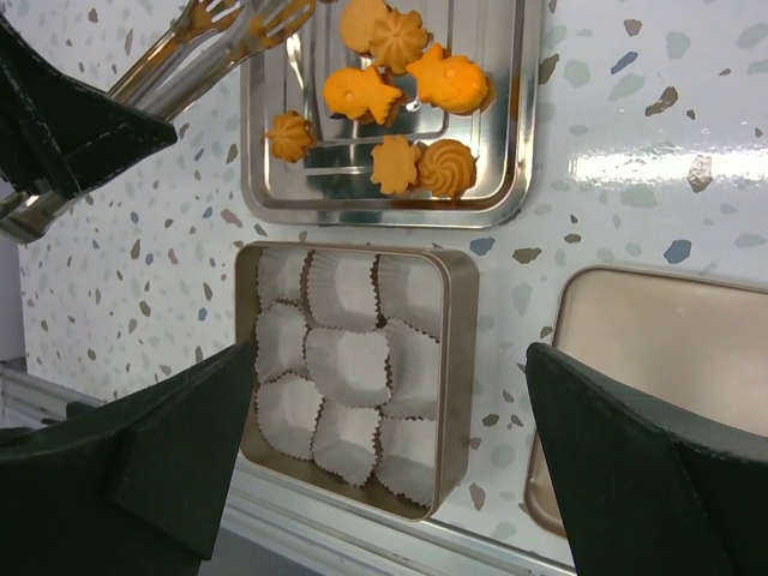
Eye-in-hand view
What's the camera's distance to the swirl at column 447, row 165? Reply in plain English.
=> It's about 327 mm away.
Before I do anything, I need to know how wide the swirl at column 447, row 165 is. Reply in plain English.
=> Somewhere near 39 mm.
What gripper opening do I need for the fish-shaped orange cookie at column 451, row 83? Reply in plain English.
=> Somewhere near 35 mm.
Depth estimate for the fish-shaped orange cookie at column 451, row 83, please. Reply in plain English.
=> 314 mm.
